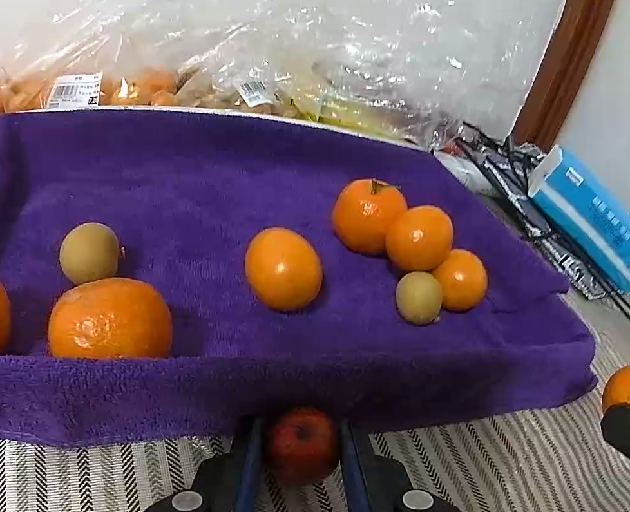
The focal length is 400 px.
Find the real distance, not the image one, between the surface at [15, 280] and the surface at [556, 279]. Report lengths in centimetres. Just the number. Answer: 28
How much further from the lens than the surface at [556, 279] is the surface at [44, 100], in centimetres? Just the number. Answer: 6
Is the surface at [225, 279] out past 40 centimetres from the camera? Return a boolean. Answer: False
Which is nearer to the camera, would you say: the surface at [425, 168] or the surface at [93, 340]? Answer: surface at [93, 340]
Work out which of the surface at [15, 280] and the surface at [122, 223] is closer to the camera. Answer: surface at [15, 280]
